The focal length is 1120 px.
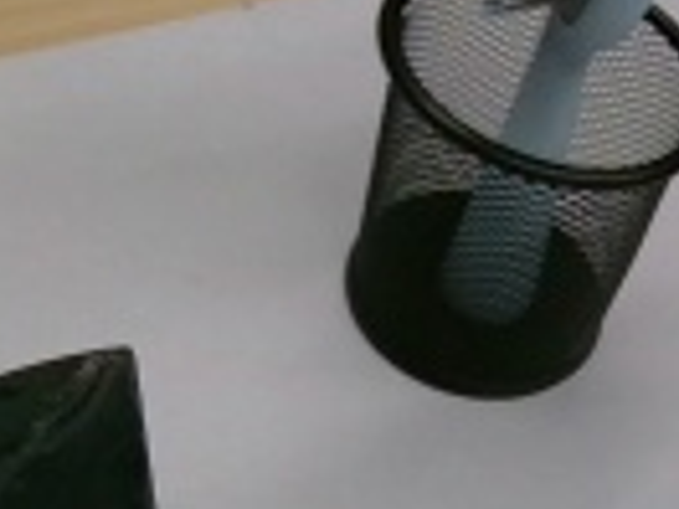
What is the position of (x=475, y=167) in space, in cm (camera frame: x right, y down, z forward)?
(3.3, -2.1, 27.4)

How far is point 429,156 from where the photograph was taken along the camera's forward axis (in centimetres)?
28.4

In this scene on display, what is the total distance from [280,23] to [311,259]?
11.7cm

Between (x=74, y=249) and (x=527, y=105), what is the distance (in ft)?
0.48

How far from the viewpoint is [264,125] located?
1.333 feet

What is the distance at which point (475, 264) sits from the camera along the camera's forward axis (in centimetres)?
29.8

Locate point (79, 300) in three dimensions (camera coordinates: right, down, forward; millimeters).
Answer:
(-71, 14, 348)

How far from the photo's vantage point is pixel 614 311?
1.209ft

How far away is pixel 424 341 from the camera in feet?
1.08

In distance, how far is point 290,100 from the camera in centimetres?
41.7

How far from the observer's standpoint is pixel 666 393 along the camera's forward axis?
1.137ft

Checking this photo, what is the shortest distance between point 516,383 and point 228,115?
0.14m

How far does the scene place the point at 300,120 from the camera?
411 mm

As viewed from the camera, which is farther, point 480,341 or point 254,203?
point 254,203

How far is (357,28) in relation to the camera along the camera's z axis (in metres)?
0.45

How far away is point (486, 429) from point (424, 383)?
2.4 centimetres

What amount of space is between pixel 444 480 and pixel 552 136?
0.10 metres

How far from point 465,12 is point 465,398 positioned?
0.11 metres

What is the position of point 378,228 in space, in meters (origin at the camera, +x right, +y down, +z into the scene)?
(0.012, -0.007, 0.324)
